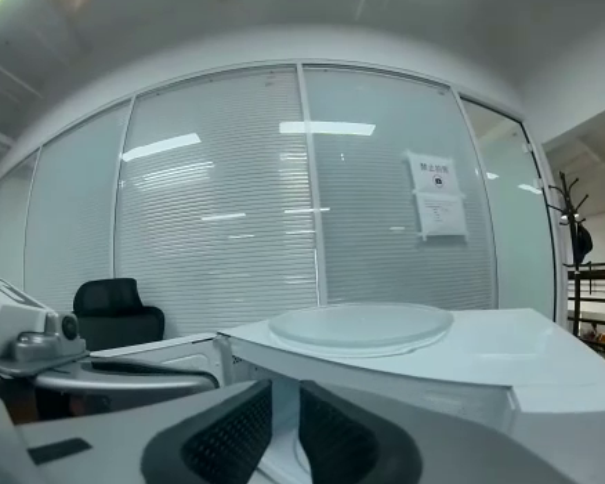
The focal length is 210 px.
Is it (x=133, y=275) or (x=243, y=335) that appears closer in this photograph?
(x=243, y=335)

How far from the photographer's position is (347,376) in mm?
154

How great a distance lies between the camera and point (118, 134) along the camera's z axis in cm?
99.5

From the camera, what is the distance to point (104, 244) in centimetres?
86.7

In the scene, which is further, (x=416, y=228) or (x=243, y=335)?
(x=416, y=228)

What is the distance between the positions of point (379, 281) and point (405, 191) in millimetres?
481

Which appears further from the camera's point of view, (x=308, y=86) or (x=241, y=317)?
(x=308, y=86)

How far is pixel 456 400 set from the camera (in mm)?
111

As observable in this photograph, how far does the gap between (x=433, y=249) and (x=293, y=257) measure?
70.4 centimetres

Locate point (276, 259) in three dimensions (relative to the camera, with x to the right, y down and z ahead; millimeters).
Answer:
(-113, 76, 919)

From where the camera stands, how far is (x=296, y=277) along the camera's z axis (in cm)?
91.0

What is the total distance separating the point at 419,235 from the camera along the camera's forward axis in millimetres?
993

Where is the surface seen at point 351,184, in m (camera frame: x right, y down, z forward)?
(0.238, -0.281, 1.021)

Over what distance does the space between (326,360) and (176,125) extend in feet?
4.481

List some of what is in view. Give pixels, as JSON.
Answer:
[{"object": "plate", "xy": [358, 325]}]

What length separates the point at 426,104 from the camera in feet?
3.833

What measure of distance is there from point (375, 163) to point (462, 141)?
0.676 meters

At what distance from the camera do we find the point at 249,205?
37.71 inches
